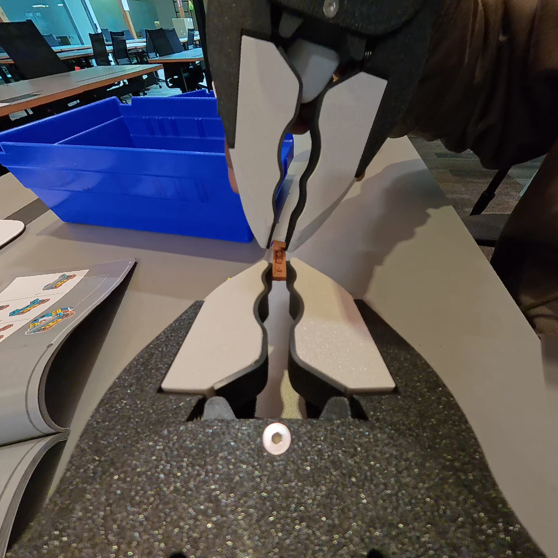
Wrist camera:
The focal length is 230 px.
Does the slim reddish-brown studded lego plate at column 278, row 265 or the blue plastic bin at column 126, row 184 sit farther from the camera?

the blue plastic bin

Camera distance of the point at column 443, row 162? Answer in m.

roughly 2.139 m

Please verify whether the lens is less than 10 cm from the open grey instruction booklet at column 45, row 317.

no

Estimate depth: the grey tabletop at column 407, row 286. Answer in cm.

roughly 22.3 cm

